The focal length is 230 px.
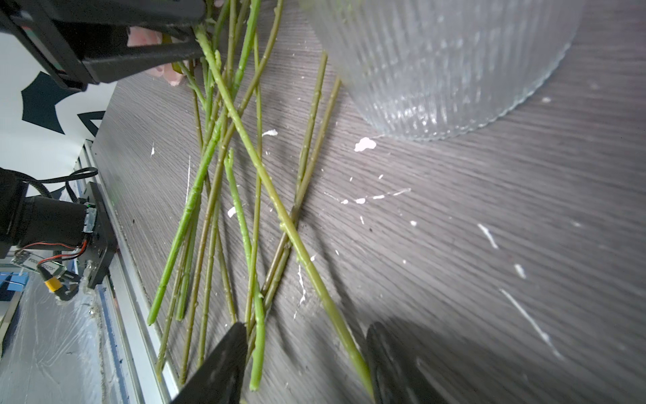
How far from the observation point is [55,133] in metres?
0.49

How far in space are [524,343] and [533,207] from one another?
1.67 inches

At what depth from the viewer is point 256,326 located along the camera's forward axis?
0.13 m

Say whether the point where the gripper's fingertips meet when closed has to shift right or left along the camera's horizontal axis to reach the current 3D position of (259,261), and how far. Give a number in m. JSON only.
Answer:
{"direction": "left", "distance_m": 0.031}

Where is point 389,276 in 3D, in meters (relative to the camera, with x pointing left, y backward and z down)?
(-0.035, -0.100, 0.029)

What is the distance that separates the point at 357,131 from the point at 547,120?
7.5 cm

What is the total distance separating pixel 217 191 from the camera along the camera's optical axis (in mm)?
168

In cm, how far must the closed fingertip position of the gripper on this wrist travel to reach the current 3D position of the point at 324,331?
2.0

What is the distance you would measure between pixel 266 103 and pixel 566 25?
0.16 meters

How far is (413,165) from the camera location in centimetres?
10.4

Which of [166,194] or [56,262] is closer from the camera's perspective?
[166,194]

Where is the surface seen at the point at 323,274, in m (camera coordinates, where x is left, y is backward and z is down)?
(-0.007, -0.118, 0.034)

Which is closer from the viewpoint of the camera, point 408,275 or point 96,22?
point 408,275

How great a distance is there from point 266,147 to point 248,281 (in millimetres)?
87

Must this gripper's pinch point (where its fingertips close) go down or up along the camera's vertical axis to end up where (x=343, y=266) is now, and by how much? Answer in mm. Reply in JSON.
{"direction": "up", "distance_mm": 22}

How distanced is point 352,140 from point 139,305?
0.25m

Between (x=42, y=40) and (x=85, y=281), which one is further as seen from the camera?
(x=85, y=281)

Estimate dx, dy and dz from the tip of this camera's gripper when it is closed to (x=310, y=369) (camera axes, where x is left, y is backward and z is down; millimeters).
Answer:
(-2, -16, 25)

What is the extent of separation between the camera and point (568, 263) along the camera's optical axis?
7.2cm

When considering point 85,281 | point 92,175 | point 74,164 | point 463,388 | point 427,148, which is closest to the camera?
point 463,388

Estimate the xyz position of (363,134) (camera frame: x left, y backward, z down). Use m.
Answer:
(-0.029, -0.123, -0.036)

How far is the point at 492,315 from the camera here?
7.9cm

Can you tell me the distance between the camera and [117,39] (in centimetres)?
16.3

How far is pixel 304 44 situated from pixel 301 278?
0.503ft

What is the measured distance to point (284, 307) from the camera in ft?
0.42

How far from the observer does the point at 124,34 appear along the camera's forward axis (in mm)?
169

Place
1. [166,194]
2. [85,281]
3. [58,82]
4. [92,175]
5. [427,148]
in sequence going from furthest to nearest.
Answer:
1. [92,175]
2. [85,281]
3. [166,194]
4. [58,82]
5. [427,148]
